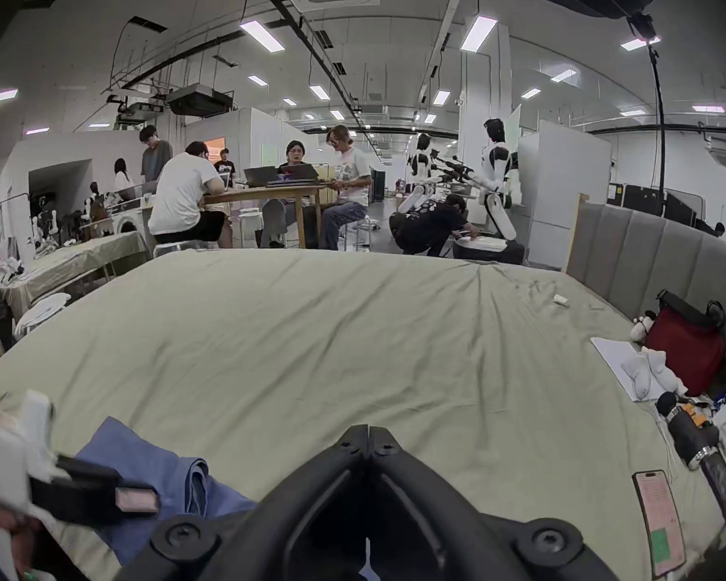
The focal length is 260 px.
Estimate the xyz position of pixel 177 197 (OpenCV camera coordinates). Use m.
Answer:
(-1.274, -0.665, 1.475)

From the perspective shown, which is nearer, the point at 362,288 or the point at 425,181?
the point at 362,288

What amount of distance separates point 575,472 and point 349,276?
717 mm

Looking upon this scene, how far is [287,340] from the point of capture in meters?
0.47

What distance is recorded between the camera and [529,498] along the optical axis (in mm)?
185

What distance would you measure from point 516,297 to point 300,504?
793 mm

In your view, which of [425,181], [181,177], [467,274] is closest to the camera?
[467,274]

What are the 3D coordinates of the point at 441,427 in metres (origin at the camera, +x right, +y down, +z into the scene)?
(0.099, 0.173, 0.294)

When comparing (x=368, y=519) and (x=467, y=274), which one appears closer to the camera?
(x=368, y=519)

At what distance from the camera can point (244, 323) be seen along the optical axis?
1.723ft

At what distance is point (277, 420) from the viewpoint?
11.78 inches

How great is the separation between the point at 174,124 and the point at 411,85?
676.7 cm

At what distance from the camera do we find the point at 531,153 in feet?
8.27

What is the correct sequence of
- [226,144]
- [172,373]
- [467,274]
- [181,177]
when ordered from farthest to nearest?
[226,144]
[181,177]
[467,274]
[172,373]

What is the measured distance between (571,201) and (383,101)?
22.781 ft

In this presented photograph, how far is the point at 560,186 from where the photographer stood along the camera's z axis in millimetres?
2298

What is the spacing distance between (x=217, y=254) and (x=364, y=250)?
84.97 inches

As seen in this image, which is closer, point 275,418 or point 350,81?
point 275,418

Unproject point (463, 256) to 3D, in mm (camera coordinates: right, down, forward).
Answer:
(979, -345, 2456)

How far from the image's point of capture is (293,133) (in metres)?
7.31

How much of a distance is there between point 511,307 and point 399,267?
0.40m

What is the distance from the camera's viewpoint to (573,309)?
631 millimetres

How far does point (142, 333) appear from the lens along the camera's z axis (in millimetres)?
466
